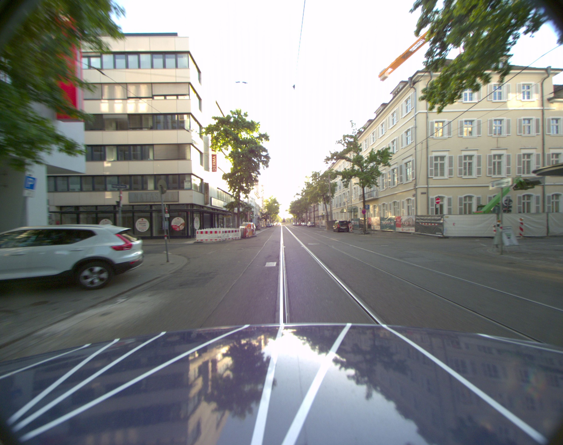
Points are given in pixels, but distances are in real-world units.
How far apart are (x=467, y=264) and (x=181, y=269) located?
433 inches

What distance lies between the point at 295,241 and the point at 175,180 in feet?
52.7

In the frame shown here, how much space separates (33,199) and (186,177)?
14.2 m

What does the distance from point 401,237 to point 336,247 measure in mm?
8993

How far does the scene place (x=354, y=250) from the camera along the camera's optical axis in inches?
454

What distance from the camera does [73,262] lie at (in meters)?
4.85

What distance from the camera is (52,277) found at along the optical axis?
472cm

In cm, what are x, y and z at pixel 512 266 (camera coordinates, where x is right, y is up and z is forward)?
(817, -150, 703)

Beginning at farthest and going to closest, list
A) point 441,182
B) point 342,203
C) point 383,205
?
1. point 342,203
2. point 383,205
3. point 441,182

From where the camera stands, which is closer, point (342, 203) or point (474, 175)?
point (474, 175)

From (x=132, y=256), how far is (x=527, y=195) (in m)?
32.6

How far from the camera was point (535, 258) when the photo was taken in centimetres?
788

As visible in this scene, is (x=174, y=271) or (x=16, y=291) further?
(x=174, y=271)

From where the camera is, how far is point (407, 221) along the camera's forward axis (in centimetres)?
2120

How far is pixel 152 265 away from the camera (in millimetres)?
8593

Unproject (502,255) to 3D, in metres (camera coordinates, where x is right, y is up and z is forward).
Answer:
(9.93, -1.38, 8.91)

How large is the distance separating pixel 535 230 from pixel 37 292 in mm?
27602

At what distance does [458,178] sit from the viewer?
19812mm

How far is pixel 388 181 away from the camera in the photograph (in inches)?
1017

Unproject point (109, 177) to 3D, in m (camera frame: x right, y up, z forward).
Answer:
(-17.60, 4.80, 20.14)

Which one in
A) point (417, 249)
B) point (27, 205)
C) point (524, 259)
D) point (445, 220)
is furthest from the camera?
point (445, 220)

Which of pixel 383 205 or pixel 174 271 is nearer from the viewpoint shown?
pixel 174 271

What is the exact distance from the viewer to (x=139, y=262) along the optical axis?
633 centimetres
